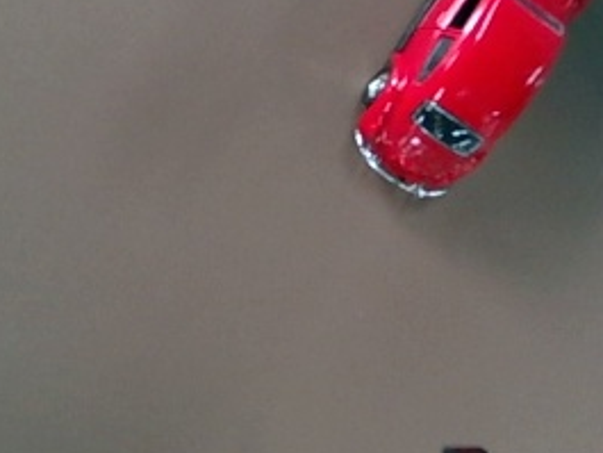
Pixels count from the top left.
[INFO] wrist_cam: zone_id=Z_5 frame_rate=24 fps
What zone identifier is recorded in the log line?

The recorded zone identifier is Z_5.

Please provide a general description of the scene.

A shiny red model car with a silvery bumper and dark windows rests on a plain greyish-brown surface, extending past the top edge of the view. Most of the surface is empty, with soft shadow towards the right. A small dark object is only just visible at the bottom edge.

So how far away from us is the point at (478, 44) in this picture in inches? Answer in JSON.

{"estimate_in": 10.0}

Report the depth value at point (139, 212). [inches] Answer in JSON.

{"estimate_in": 10.5}

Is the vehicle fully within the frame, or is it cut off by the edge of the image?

Cut off by the edge.

Work out how far point (595, 406) is from the camera's viewpoint. [inches] Answer in JSON.

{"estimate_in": 12.3}

From this vantage point, how far off is point (340, 155) in inches? Answer in JSON.

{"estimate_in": 10.9}

